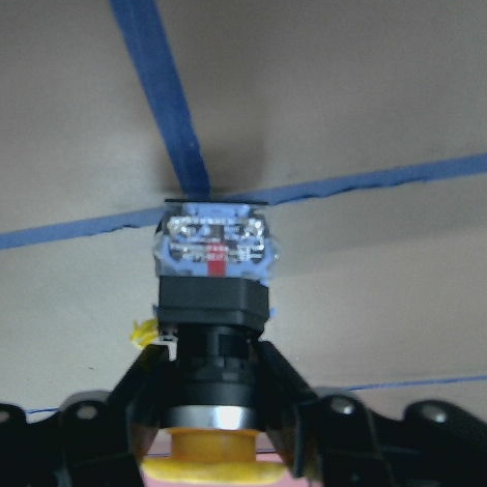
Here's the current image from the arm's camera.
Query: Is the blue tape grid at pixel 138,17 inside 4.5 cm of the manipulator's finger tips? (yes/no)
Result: no
